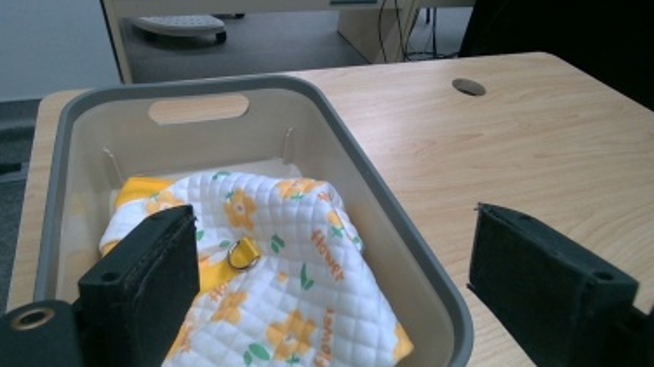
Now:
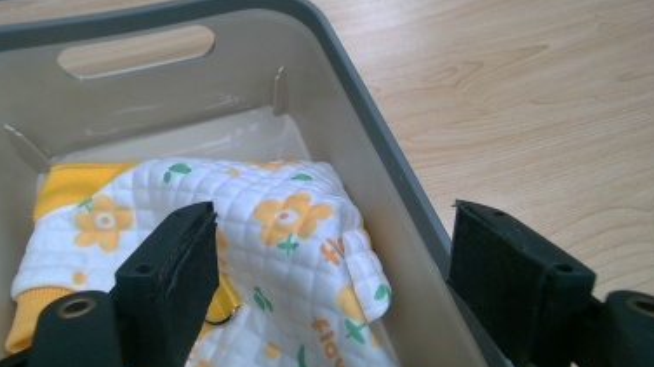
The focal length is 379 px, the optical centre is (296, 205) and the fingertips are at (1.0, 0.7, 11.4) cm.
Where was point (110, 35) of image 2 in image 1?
[186, 95]
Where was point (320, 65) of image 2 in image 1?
[318, 121]
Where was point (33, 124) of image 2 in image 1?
[122, 151]
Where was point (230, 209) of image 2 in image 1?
[259, 186]
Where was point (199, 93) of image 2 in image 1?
[233, 142]
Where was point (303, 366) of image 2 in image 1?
[304, 278]
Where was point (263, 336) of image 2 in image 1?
[276, 270]
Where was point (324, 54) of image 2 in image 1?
[322, 117]
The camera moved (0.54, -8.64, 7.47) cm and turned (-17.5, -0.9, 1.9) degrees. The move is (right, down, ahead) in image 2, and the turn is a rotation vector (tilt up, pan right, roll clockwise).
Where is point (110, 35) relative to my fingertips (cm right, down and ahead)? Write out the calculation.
In image 1: (186, 95)
Lens distortion: small
Without the rotation = (186, 95) rotated by (17.5, 0.9, -1.9) degrees = (170, -42)
Disparity in y = -42 - 35 = -77 px
Pixels from centre = -42 - 205 = -247 px
Depth = (focal length * move down - pixels from centre * move ahead) / disparity = (379 * (-8.64) - (-247) * 7.47) / (-77) = (-3274.56 - (-1845.09)) / (-77) = -1429.47 / (-77) = 18.6 cm
Right of the camera = (x - centre x) * depth / focal length = (110 - 296) * 18.6 / 379 = -9.1 cm
Down from the camera = (y - centre y) * depth / focal length = (35 - 205) * 18.6 / 379 = -8.3 cm
From the fingertips = (right, down, depth) - fingertips = (-9.1, -8.3, 18.6) - (1.0, 0.7, 11.4) = (-10.1, -9.0, 7.2) cm
Between the fingers? no
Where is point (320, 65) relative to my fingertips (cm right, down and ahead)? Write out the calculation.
In image 1: (318, 121)
Lens distortion: small
Without the rotation = (318, 121) rotated by (17.5, 0.9, -1.9) degrees = (322, -15)
Disparity in y = -15 - 65 = -80 px
Pixels from centre = -15 - 205 = -220 px
Depth = (focal length * move down - pixels from centre * move ahead) / disparity = (379 * (-8.64) - (-220) * 7.47) / (-80) = (-3274.56 - (-1643.4)) / (-80) = -1631.16 / (-80) = 20.4 cm
Right of the camera = (x - centre x) * depth / focal length = (320 - 296) * 20.4 / 379 = 1.3 cm
Down from the camera = (y - centre y) * depth / focal length = (65 - 205) * 20.4 / 379 = -7.5 cm
From the fingertips = (right, down, depth) - fingertips = (1.3, -7.5, 20.4) - (1.0, 0.7, 11.4) = (0.3, -8.2, 9.0) cm
Between the fingers? no
